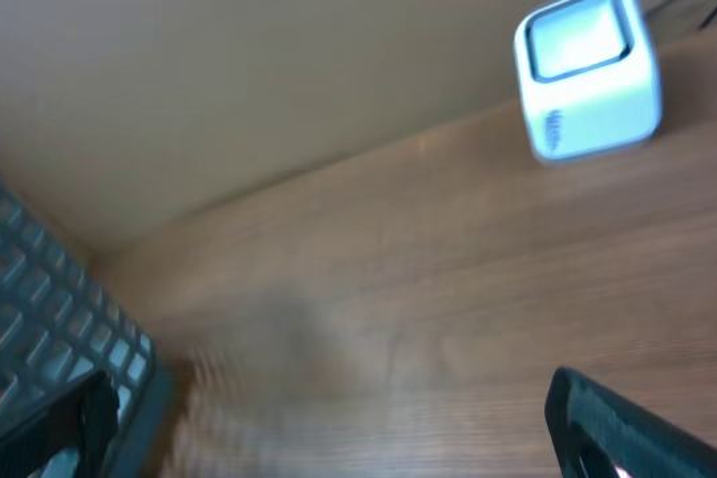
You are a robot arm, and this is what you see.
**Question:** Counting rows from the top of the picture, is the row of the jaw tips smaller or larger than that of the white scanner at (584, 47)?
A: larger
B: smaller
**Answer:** A: larger

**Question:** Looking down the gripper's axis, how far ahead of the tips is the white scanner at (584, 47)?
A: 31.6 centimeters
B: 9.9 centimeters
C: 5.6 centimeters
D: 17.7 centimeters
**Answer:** A: 31.6 centimeters

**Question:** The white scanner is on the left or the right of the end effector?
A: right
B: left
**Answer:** A: right

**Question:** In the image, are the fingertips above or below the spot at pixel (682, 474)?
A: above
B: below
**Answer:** A: above

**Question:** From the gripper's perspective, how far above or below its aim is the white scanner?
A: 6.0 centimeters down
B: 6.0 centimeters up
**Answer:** B: 6.0 centimeters up

